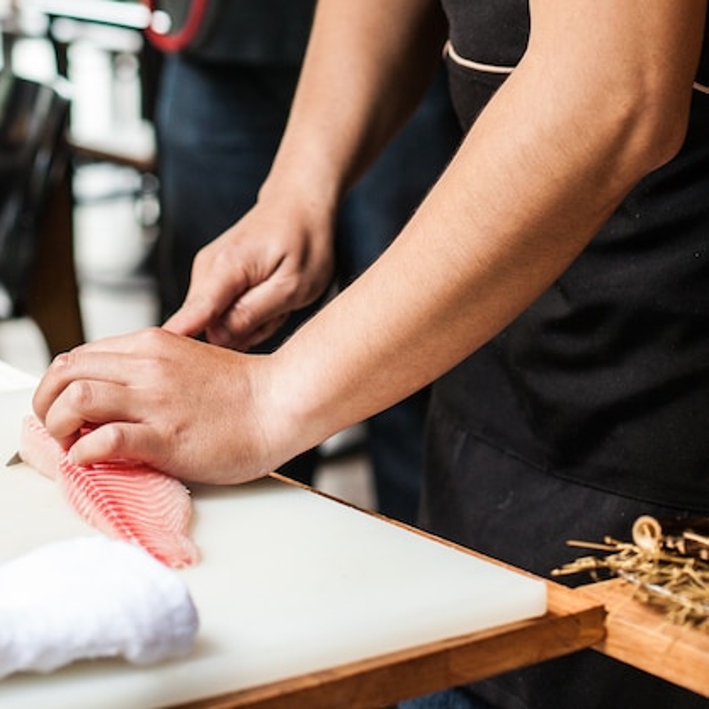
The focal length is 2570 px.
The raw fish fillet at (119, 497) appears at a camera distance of 5.7 feet.
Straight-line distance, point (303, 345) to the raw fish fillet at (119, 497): 0.5 feet.
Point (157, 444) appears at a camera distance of 5.8 feet.
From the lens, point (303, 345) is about 5.8 feet away.
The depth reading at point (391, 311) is 5.7 feet.
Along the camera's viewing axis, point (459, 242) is 5.6 feet out.
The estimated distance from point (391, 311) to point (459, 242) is 0.2 feet.
